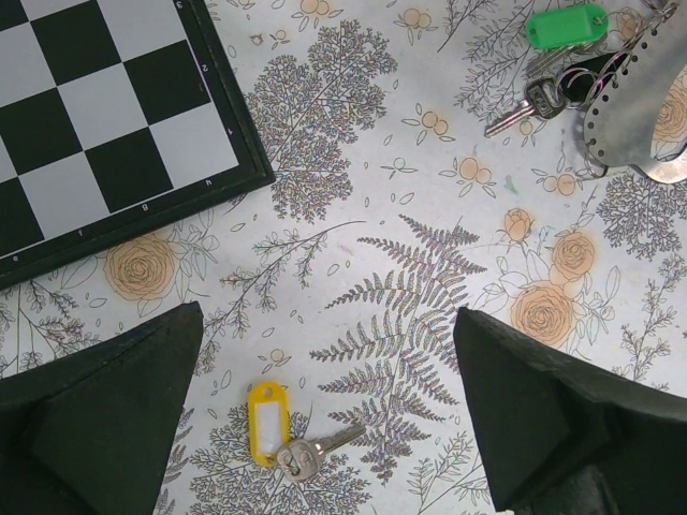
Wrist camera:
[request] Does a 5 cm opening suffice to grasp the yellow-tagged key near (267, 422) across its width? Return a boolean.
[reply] true
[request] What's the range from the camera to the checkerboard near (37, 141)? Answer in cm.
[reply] Maybe 23.5 cm.
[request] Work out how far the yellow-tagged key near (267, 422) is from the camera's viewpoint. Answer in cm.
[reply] The camera is 26.0 cm from the yellow-tagged key near (267, 422).
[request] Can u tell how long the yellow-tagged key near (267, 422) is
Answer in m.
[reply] Best guess, 0.048 m.
